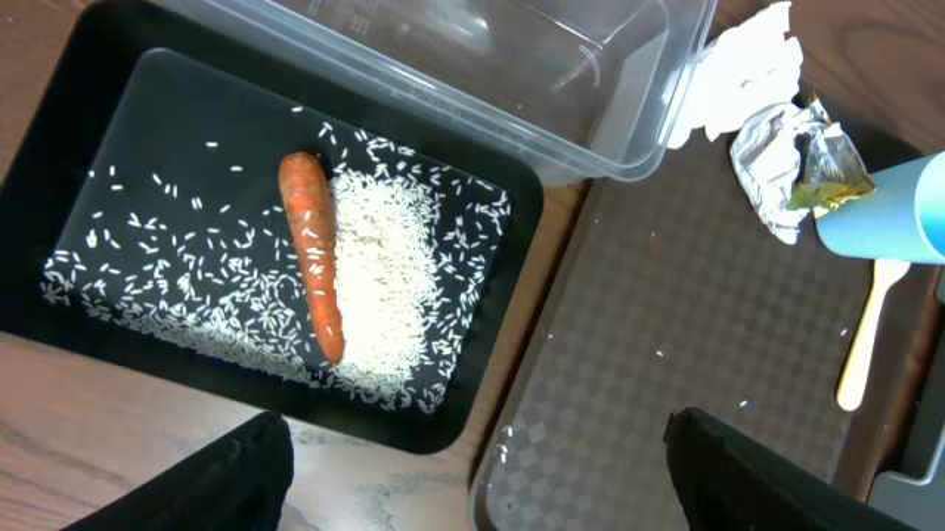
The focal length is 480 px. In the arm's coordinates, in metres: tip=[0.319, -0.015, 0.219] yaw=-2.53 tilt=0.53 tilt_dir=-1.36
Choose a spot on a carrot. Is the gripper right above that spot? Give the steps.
Carrot: at (303, 185)
Going straight down, the gripper lands at: (398, 327)
Gap right in the image ≈ -0.058 m
Gap up in the image ≈ 0.087 m
Image right, in the arm's axes = (cos(yaw), sin(yaw)) = (cos(-2.53), sin(-2.53)) = (-0.819, -0.574)
Image up, in the arm's axes = (-sin(yaw), cos(yaw)) = (0.574, -0.819)
Move = gap right × image right + gap up × image up = -0.058 × (-0.819, -0.574) + 0.087 × (0.574, -0.819) = (0.097, -0.038) m
Target = tip + move = (0.319, -0.015) + (0.097, -0.038) = (0.416, -0.053) m
Length of the move = √(0.097² + (-0.038)²) = 0.104 m
Lined up (within 0.02 m)? 0.104 ≥ 0.02, so no
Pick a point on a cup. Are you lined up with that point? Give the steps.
Cup: at (888, 226)
Going straight down, the gripper lands at: (398, 327)
Gap right in the image ≈ 0.319 m
Gap up in the image ≈ 0.070 m
Image right, in the arm's axes = (cos(yaw), sin(yaw)) = (cos(-2.53), sin(-2.53)) = (-0.819, -0.574)
Image up, in the arm's axes = (-sin(yaw), cos(yaw)) = (0.574, -0.819)
Move = gap right × image right + gap up × image up = 0.319 × (-0.819, -0.574) + 0.070 × (0.574, -0.819) = (-0.221, -0.240) m
Target = tip + move = (0.319, -0.015) + (-0.221, -0.240) = (0.098, -0.255) m
Length of the move = √((-0.221)² + (-0.240)²) = 0.326 m
Lined up (within 0.02 m)? 0.326 ≥ 0.02, so no
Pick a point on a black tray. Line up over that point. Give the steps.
Black tray: at (123, 30)
Going straight down, the gripper lands at: (398, 327)
Gap right in the image ≈ -0.156 m
Gap up in the image ≈ 0.170 m
Image right, in the arm's axes = (cos(yaw), sin(yaw)) = (cos(-2.53), sin(-2.53)) = (-0.819, -0.574)
Image up, in the arm's axes = (-sin(yaw), cos(yaw)) = (0.574, -0.819)
Move = gap right × image right + gap up × image up = -0.156 × (-0.819, -0.574) + 0.170 × (0.574, -0.819) = (0.225, -0.050) m
Target = tip + move = (0.319, -0.015) + (0.225, -0.050) = (0.544, -0.065) m
Length of the move = √(0.225² + (-0.050)²) = 0.230 m
Lined up before the move (within 0.02 m)? 0.230 ≥ 0.02, so no
